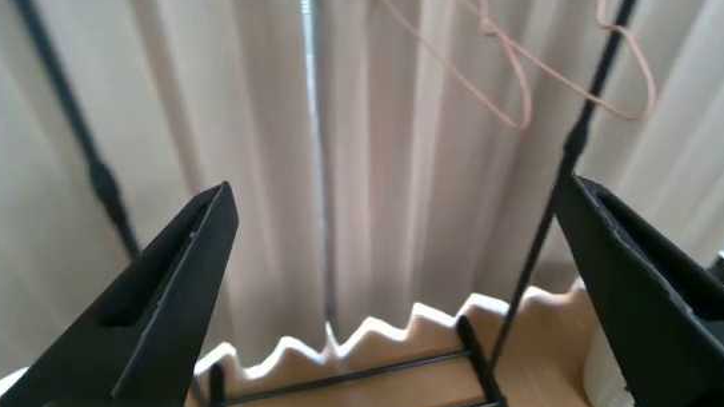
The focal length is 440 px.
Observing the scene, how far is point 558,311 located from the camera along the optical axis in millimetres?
1457

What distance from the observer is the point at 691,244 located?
4.818 feet

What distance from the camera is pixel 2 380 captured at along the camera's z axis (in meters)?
1.21

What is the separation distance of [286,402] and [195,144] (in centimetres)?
79.6

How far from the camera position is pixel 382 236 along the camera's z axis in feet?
3.67

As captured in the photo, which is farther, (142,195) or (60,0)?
(142,195)

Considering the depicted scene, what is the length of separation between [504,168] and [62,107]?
85.0cm

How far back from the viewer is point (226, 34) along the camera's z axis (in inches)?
27.90

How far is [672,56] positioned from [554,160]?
315 mm

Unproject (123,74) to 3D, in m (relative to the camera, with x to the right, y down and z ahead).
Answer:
(-0.383, -0.208, 0.701)

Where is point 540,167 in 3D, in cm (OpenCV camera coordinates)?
(44.5, -9.0, 107.9)

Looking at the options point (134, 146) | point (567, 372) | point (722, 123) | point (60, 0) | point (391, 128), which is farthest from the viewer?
point (567, 372)

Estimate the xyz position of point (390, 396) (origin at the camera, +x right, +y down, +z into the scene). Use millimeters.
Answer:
(80, 555, 1231)

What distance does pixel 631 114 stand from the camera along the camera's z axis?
100.6 centimetres

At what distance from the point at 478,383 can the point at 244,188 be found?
0.88 m

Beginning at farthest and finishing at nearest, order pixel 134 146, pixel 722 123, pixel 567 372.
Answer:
pixel 567 372 > pixel 722 123 > pixel 134 146

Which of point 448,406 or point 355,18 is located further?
point 448,406

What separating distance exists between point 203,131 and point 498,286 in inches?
40.63

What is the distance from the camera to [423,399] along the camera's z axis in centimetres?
122.4

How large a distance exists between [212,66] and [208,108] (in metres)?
0.08

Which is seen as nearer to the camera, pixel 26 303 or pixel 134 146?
pixel 134 146

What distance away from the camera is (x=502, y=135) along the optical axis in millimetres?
934

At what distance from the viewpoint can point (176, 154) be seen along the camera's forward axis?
32.25 inches
